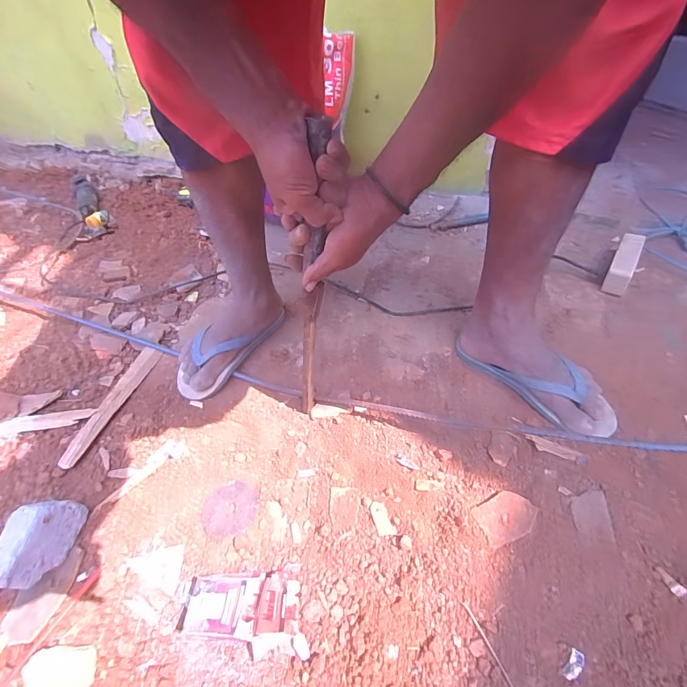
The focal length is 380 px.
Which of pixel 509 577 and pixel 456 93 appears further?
pixel 509 577

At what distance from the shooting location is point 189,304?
0.875 meters

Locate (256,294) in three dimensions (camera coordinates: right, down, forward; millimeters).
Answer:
(-157, -88, 682)

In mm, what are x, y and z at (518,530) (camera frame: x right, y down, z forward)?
(212, 226, 458)

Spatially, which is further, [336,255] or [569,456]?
[569,456]

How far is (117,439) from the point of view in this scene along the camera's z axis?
2.003ft

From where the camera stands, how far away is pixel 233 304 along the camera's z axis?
0.688m

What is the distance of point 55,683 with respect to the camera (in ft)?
1.294

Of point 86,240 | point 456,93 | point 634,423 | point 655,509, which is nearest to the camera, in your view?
point 456,93

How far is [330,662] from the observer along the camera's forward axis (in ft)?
1.271

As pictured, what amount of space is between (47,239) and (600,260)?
1498mm

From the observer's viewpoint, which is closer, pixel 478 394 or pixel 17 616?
pixel 17 616

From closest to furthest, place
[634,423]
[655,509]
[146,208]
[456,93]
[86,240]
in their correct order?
[456,93]
[655,509]
[634,423]
[86,240]
[146,208]

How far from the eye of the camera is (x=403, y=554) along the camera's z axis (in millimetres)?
457

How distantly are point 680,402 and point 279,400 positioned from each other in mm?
634

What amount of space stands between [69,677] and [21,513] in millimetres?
185

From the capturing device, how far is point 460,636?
0.395 m

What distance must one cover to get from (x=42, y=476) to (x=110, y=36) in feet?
4.180

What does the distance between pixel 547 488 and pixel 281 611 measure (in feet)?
1.196

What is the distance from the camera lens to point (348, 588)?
436mm

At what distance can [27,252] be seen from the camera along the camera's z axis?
108.3 cm

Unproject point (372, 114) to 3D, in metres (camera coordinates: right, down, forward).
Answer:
(0.074, -0.587, 0.967)

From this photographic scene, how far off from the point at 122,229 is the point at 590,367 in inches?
49.39
